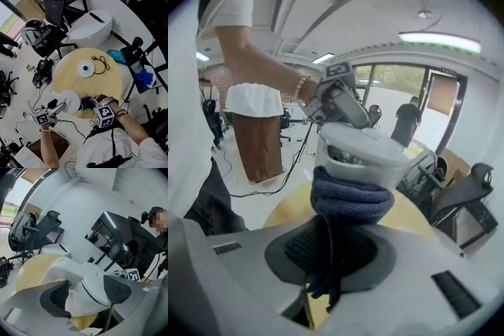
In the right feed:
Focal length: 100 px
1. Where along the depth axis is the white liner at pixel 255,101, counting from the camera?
The camera is 47.9 centimetres from the white liner at pixel 255,101.
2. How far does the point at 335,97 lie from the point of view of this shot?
Depth: 15.5 centimetres.
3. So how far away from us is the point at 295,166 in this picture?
About 145.4 centimetres.
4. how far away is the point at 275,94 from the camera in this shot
56.4 centimetres.
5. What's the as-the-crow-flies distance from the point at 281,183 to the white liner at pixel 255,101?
Looks like 93.0 centimetres.
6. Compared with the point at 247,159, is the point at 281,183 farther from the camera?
yes
